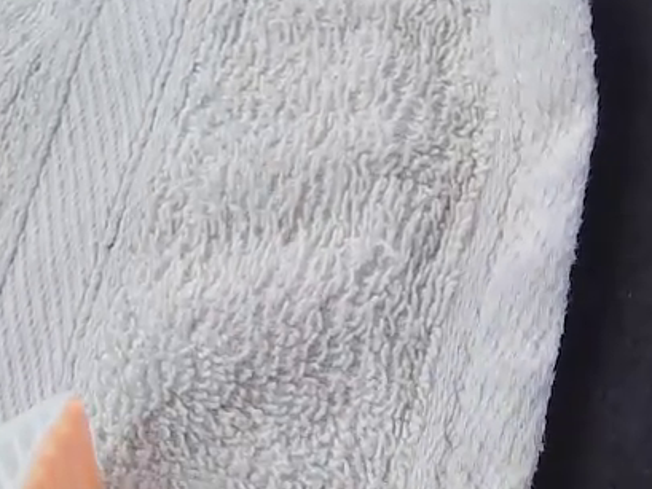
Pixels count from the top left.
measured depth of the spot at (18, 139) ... 146 millimetres.
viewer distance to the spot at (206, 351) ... 123 millimetres.
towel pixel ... (295, 279)
